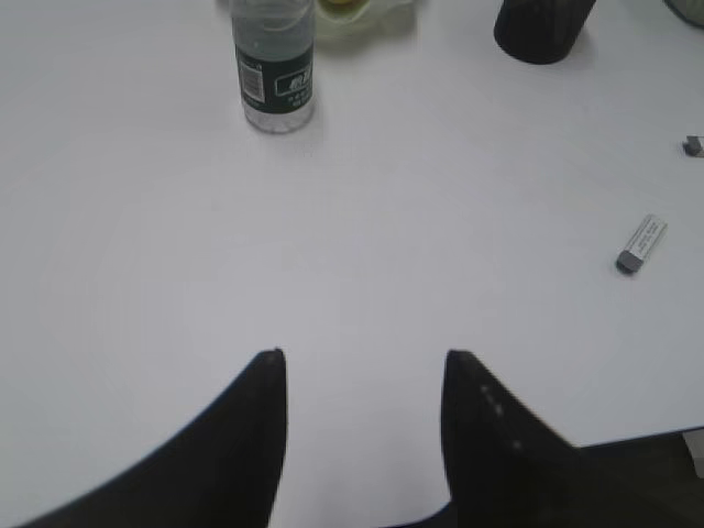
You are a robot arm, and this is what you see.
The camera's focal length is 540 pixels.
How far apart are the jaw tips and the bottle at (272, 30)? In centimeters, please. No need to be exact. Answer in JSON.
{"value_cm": 30}
